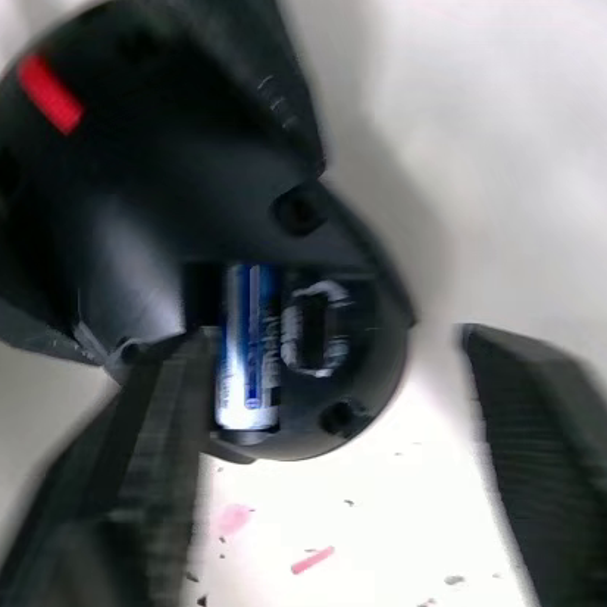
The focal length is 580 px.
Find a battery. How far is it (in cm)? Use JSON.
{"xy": [244, 347], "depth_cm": 11.2}
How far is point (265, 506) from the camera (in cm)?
13.9
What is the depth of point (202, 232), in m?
0.110
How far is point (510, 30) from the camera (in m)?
0.126
